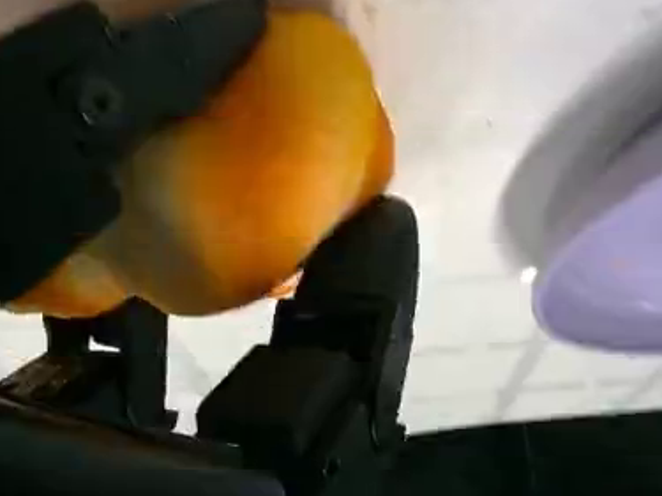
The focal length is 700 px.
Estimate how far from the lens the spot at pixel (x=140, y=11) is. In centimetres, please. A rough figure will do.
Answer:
approx. 14 centimetres
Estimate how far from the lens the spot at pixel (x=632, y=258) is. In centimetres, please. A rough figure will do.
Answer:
approx. 25 centimetres
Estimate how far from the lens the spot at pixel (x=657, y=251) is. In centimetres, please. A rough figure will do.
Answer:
approx. 25 centimetres
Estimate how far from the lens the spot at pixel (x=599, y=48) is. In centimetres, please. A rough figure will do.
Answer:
approx. 16 centimetres
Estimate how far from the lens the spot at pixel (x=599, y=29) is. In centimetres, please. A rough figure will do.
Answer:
approx. 16 centimetres
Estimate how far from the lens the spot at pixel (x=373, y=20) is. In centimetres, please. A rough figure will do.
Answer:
approx. 15 centimetres
